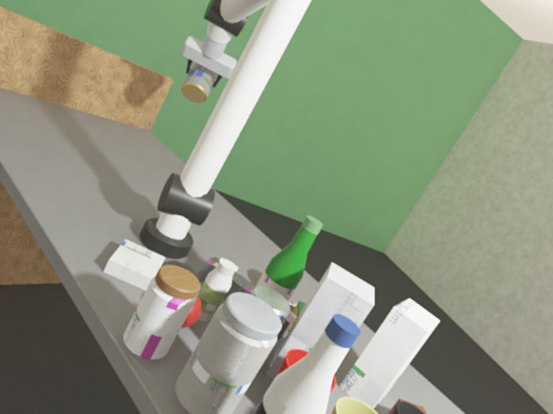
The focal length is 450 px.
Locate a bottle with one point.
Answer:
(215,289)

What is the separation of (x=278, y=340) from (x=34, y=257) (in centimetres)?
122.2

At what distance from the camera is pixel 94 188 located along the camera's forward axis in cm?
99.1

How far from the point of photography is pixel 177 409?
0.549 metres

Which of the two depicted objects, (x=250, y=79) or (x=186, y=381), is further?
(x=250, y=79)

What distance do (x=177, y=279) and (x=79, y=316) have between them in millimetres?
1284

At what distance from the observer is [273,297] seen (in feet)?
2.179

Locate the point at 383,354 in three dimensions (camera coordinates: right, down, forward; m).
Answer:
(0.173, 0.241, 0.733)

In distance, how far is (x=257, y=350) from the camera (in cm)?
52.3

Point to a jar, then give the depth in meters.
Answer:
(162, 312), 0.571 meters

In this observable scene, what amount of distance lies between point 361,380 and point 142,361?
1.198 feet

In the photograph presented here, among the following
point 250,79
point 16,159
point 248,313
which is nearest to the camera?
point 248,313

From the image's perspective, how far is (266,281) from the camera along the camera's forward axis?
73.7 cm

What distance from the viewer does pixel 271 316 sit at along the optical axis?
0.557 m

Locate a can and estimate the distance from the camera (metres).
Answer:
(199, 84), 1.218 metres

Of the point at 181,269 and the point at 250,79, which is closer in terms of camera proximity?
the point at 181,269

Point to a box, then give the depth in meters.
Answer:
(134, 264), 0.742 meters

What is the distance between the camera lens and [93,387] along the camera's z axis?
4.650 ft

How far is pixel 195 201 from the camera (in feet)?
2.803

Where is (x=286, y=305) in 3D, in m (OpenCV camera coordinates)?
(0.015, 0.145, 0.660)

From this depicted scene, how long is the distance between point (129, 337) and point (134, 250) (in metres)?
0.219
